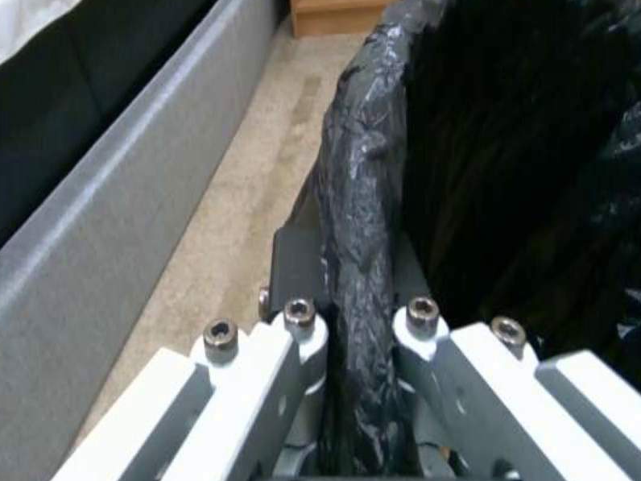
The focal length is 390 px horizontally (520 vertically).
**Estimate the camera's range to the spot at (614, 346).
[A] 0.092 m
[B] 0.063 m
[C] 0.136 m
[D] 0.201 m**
[D] 0.201 m

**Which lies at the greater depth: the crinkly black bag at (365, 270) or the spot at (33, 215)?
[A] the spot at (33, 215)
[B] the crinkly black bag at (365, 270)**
[A] the spot at (33, 215)

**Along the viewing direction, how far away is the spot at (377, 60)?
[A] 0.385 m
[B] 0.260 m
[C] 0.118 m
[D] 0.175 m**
[C] 0.118 m

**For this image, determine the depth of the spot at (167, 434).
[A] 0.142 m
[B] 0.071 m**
[B] 0.071 m

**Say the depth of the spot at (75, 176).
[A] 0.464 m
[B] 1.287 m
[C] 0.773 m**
[A] 0.464 m

